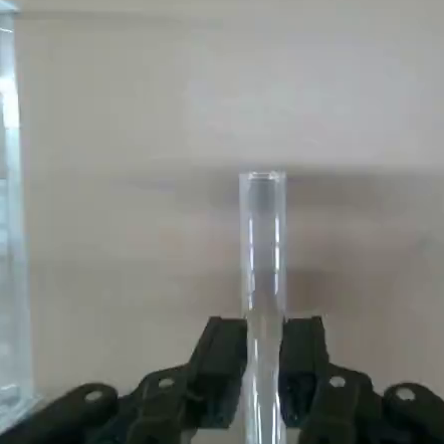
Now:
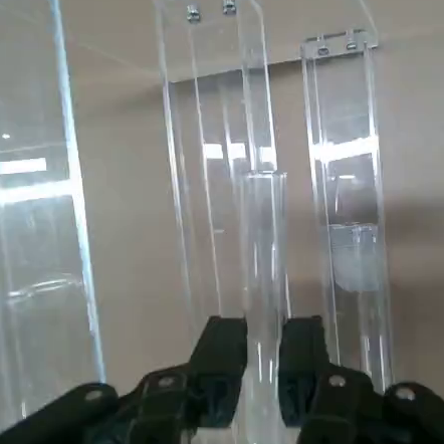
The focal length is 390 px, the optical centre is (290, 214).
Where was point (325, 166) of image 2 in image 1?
out of view
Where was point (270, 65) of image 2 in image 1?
out of view
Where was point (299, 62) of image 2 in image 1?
out of view
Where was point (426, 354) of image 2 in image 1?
[48, 302]
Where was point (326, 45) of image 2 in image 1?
out of view
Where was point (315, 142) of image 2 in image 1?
out of view
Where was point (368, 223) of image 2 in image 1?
out of view
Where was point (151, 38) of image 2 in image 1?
out of view
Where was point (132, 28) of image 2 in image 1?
out of view
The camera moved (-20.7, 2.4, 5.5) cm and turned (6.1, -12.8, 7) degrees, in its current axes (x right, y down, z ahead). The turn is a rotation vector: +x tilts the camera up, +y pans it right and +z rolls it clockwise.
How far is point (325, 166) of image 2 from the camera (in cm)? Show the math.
In image 1: out of view, so can't triangulate
Depth by eye: about 28.3 cm
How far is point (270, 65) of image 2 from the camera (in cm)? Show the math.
In image 1: out of view, so can't triangulate
Depth by eye: about 28.6 cm
